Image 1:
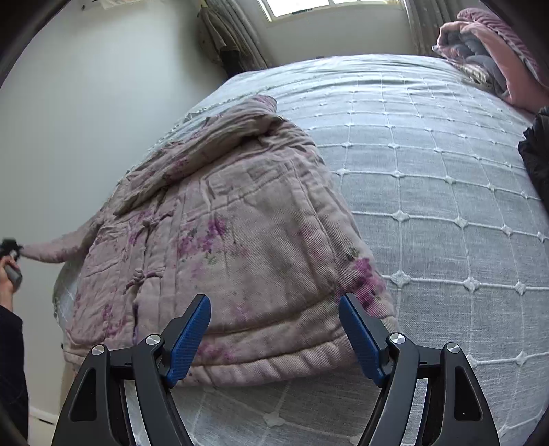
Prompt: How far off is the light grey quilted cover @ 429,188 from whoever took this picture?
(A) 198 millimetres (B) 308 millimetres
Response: (A) 198 millimetres

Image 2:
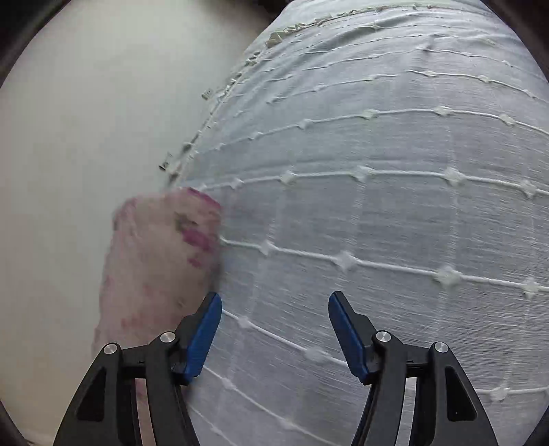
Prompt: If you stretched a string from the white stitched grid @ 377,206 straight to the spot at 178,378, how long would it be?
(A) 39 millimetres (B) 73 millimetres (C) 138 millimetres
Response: (C) 138 millimetres

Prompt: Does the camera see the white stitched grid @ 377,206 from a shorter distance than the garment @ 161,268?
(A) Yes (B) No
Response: (A) Yes

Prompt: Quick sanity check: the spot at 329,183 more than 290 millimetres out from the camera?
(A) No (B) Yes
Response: (A) No

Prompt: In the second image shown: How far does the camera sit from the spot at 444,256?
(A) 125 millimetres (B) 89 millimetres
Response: (B) 89 millimetres

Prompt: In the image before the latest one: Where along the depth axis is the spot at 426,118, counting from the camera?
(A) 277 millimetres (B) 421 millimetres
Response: (A) 277 millimetres

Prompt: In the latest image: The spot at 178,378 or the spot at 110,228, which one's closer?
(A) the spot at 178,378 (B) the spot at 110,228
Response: (A) the spot at 178,378

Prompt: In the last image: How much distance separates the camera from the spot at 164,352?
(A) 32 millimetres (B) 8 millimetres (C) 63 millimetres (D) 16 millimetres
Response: (C) 63 millimetres

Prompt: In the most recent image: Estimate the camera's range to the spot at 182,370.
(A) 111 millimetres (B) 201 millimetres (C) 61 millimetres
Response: (C) 61 millimetres

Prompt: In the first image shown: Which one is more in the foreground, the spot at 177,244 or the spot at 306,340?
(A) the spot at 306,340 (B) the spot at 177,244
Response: (A) the spot at 306,340

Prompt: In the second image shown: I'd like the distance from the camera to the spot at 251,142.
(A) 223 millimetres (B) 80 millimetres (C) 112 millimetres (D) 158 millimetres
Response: (A) 223 millimetres

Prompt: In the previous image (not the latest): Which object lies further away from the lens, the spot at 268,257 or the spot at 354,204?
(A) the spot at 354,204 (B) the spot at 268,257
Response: (A) the spot at 354,204

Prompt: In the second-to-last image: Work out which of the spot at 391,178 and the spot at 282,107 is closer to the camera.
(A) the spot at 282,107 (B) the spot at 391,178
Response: (B) the spot at 391,178

